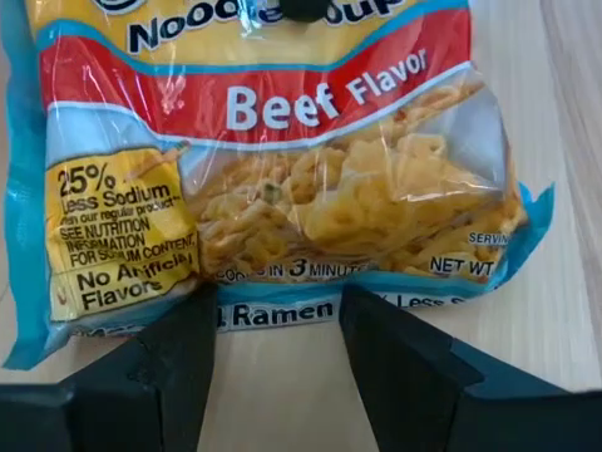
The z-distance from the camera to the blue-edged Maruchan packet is nine centimetres.
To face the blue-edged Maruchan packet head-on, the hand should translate one centimetre left and four centimetres up.
